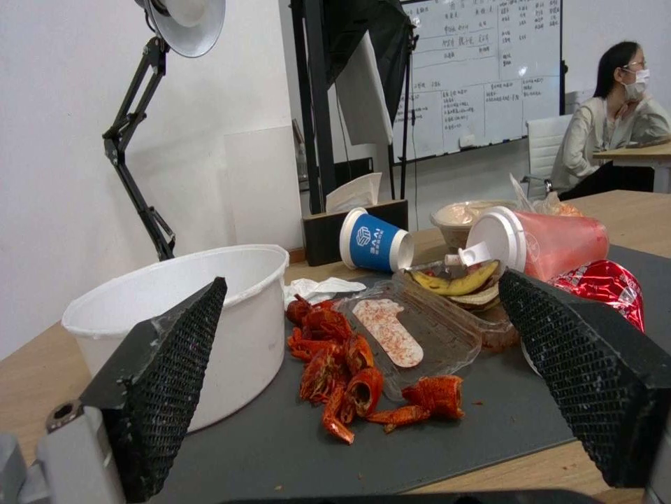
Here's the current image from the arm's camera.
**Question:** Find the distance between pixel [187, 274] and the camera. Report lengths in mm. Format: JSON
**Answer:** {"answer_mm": 458}

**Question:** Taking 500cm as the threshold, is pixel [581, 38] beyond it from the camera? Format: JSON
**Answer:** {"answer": false}

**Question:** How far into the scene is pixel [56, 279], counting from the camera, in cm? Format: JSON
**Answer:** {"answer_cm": 80.0}

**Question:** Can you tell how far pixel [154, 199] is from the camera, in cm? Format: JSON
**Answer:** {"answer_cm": 77.8}

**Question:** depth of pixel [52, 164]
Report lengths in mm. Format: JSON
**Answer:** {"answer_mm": 730}

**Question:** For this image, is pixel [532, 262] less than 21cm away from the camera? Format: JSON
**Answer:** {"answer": false}

